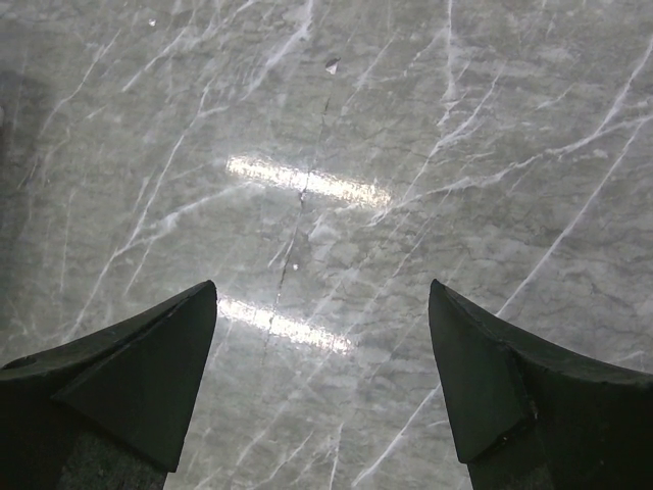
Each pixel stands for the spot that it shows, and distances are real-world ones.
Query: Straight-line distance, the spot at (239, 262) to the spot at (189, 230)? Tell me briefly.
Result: About 55 mm apart.
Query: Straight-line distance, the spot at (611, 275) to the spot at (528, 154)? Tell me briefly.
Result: About 98 mm apart.
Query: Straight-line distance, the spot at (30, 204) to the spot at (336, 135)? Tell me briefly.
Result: About 312 mm apart.
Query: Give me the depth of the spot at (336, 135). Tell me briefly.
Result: It's about 313 mm away.
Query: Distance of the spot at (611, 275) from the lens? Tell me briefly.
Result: 266 mm, roughly.
